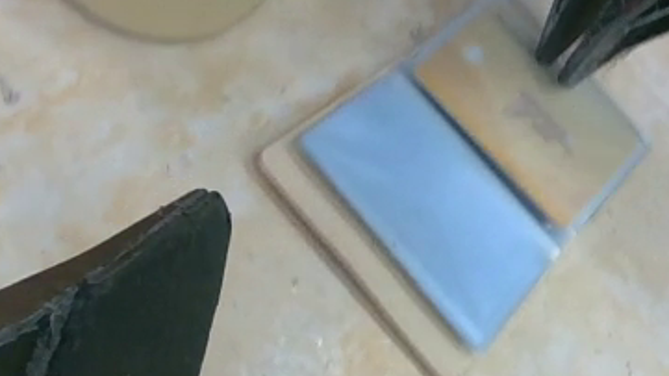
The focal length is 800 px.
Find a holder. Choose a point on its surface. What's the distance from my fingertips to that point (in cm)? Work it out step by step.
Where the fingertips would meet: pixel (452, 210), depth ≈ 14.9 cm
Holder: pixel (451, 171), depth ≈ 30.1 cm
Forward = object depth - fingertip depth = 30.1 - 14.9 = 15.2 cm
Right of the fingertips ≈ 0.0 cm
Down from the fingertips ≈ 0.5 cm
Distance = √(forward² + right² + down²) = √(15.2² + 0.0² + 0.5²) = 15.2 cm
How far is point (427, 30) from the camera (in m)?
0.342
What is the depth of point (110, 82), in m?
0.265
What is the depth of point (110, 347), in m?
0.100
